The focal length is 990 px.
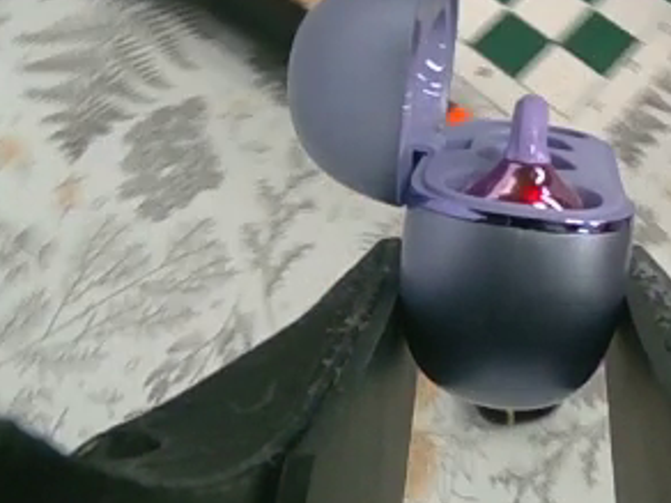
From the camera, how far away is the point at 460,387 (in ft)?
0.386

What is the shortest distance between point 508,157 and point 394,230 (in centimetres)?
41.5

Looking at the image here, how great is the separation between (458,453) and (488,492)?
0.023 meters

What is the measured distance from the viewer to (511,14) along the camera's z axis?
0.578m

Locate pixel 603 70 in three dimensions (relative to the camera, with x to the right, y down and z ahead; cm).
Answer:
(15.8, -10.6, 56.1)

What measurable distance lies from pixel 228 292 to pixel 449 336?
0.408 m

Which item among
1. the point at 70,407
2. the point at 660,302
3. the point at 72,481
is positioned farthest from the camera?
the point at 70,407

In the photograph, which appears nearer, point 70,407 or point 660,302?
point 660,302

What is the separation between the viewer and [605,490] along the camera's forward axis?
46.7 centimetres

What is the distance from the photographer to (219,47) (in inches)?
22.65

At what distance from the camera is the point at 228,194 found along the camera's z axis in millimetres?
539

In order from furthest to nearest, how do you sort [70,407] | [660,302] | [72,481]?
[70,407] > [660,302] > [72,481]

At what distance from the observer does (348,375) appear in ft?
0.319

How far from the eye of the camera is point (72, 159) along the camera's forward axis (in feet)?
1.804

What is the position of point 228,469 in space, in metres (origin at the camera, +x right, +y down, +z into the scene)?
(-0.007, 0.015, 0.072)

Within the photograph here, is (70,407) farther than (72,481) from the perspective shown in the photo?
Yes

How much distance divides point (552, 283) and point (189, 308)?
0.418 metres

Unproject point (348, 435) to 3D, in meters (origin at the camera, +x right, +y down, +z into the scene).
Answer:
(0.002, 0.017, 0.096)

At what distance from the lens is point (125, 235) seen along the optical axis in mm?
531

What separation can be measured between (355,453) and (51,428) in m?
0.418

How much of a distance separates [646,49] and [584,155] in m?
0.487

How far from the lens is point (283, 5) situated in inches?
21.34
